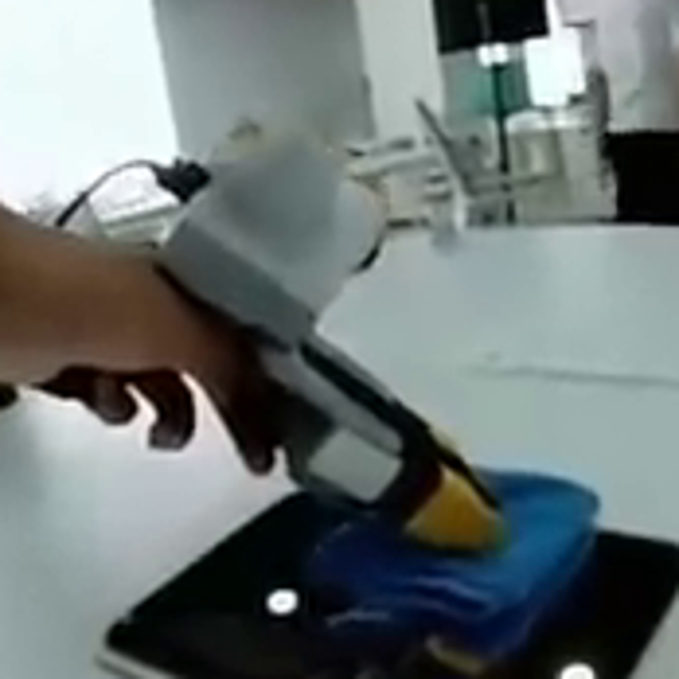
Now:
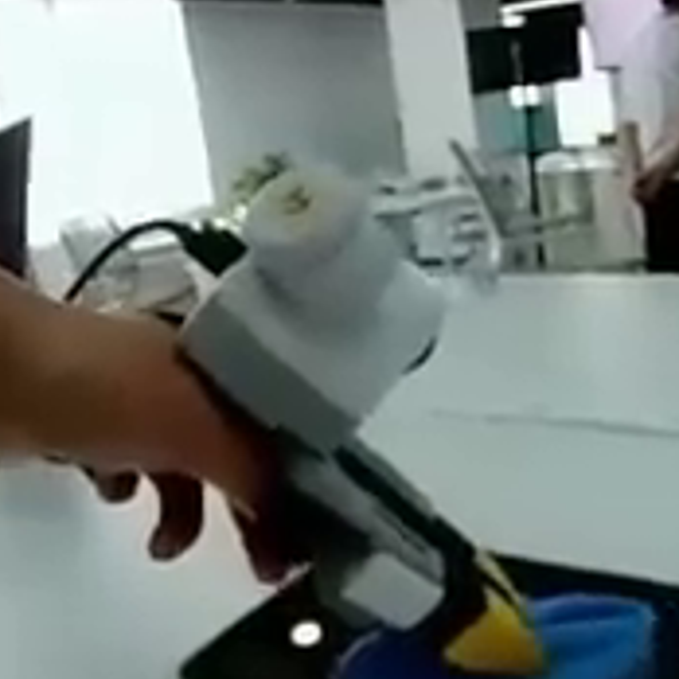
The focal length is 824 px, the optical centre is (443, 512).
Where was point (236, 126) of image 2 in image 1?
[202, 92]
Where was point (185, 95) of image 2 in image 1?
[150, 63]
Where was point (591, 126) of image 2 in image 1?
[561, 85]
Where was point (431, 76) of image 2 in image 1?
[398, 37]
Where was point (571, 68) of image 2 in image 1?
[540, 26]
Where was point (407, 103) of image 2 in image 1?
[375, 65]
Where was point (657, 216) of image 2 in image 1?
[628, 173]
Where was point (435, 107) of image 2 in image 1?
[402, 68]
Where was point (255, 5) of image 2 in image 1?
out of view
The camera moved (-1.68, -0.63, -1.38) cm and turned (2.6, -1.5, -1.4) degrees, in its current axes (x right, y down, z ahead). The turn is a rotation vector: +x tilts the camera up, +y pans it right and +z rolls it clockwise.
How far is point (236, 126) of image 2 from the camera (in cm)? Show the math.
Match in image 1: (202, 92)
Lens distortion: too large to triangulate
Estimated depth: about 513.0 cm
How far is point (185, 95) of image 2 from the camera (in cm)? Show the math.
Match in image 1: (150, 63)
Lens distortion: too large to triangulate
Estimated depth: about 478.0 cm
